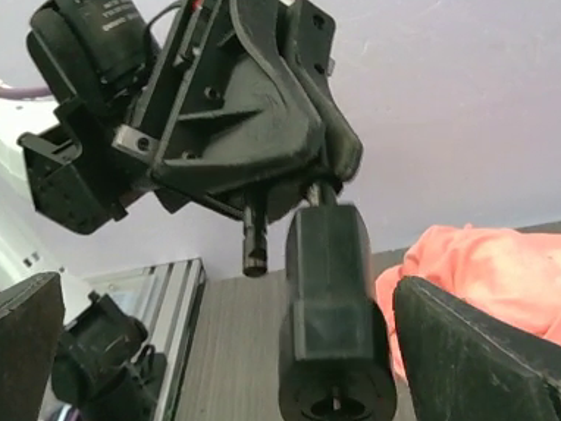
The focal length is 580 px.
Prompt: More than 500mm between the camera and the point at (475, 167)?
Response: yes

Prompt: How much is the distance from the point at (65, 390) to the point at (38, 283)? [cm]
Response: 43.8cm

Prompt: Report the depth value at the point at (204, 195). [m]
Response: 0.230m

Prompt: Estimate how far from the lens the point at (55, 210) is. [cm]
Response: 37.9cm

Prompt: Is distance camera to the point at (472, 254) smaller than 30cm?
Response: no

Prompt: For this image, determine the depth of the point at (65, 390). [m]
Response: 0.517m

